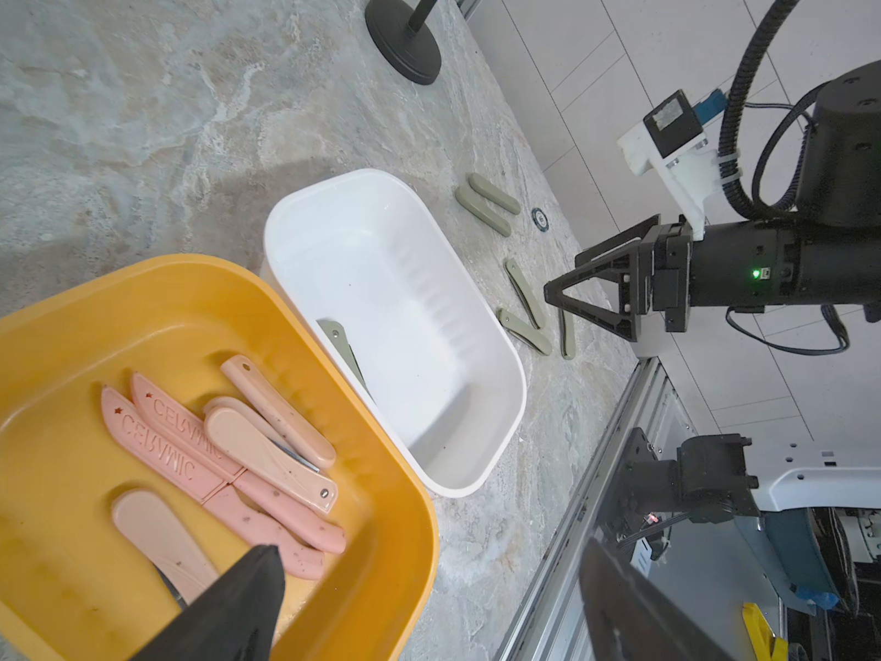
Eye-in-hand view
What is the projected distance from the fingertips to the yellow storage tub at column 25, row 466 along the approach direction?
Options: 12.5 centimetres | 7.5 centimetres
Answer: 7.5 centimetres
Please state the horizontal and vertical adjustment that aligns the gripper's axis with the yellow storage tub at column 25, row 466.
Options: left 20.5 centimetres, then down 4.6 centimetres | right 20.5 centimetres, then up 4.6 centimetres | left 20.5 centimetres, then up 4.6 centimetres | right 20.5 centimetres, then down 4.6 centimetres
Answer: left 20.5 centimetres, then down 4.6 centimetres
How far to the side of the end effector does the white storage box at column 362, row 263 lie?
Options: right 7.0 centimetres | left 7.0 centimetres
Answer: left 7.0 centimetres
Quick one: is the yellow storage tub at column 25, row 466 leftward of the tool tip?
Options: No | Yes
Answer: Yes
